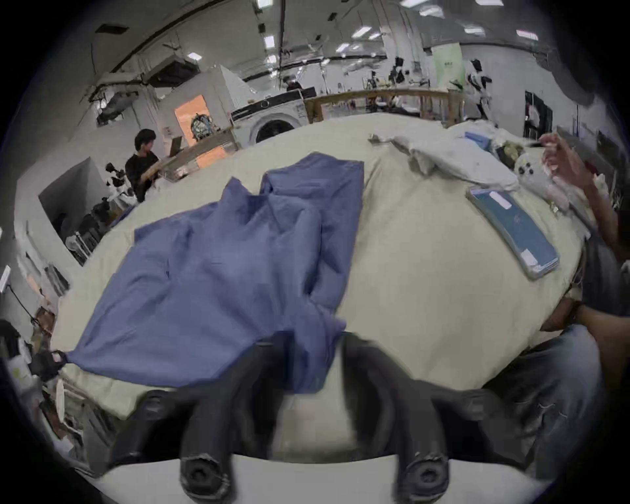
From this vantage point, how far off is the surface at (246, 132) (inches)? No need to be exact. about 49 inches
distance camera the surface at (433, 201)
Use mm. about 203 millimeters
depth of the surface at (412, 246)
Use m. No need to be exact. about 0.17 meters
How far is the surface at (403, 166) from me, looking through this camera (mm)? about 277 millimeters
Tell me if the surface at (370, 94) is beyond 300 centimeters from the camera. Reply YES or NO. NO
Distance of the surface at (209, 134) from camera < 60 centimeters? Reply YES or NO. NO
